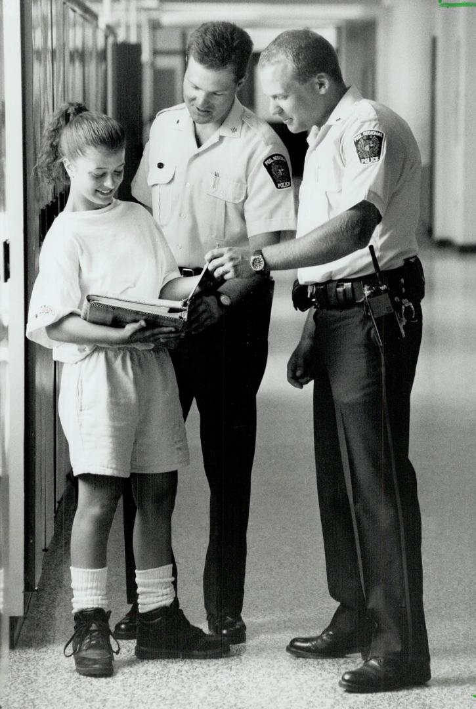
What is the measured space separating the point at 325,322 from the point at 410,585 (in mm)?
680

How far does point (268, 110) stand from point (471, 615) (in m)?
1.60

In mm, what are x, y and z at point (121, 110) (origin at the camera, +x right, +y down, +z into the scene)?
(-277, -578, 4863)

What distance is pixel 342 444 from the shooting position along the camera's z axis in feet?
16.3

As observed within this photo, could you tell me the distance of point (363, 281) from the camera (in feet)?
15.4

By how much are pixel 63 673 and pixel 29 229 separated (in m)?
1.11

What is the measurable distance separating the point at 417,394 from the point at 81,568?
1.04 meters

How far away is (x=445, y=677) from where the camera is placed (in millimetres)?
5050

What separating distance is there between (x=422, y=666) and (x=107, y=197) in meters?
1.37

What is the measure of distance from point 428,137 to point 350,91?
0.27 meters

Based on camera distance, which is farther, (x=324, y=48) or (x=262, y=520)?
(x=262, y=520)

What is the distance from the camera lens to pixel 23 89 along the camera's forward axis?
501cm

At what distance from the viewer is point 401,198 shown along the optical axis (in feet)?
15.3

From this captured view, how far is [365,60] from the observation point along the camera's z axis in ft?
15.6

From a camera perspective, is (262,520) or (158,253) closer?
(158,253)

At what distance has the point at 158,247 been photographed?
4.83 metres

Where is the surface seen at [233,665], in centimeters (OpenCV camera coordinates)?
(-1, 77, 508)

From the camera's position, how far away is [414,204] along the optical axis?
15.5ft

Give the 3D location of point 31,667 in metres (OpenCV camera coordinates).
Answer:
(-0.51, 0.77, 5.07)

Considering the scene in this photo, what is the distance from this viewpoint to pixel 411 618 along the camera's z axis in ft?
16.3
